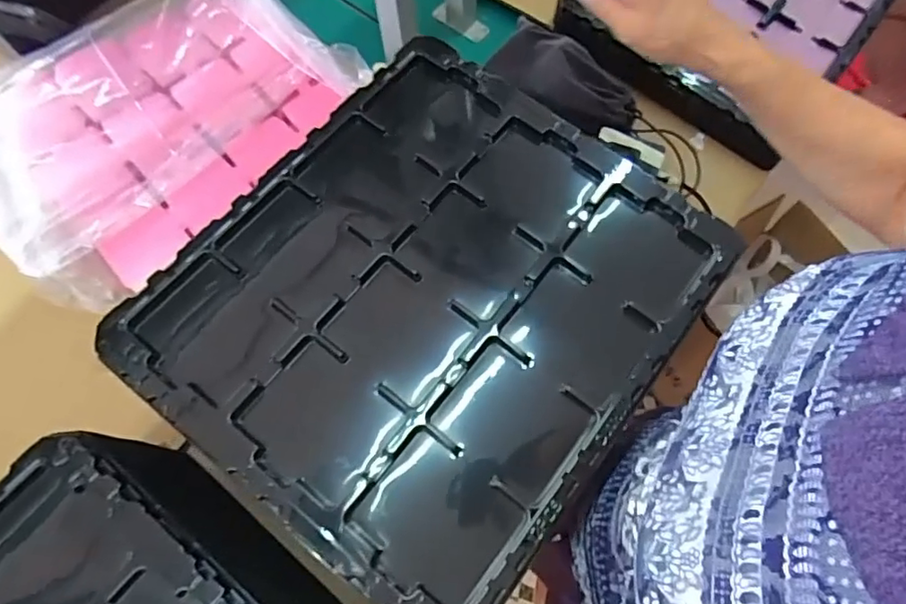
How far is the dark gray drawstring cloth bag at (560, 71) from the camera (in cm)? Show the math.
Endpoints: (505, 41), (634, 121)
Real size: about 18.2 cm
Apparent size = sqrt((634 - 505)^2 + (121 - 41)^2) = 152 px
Focal length: about 580 px
Depth = focal length * real size / apparent size = 580 * 18.2 / 152 = 69.4 cm
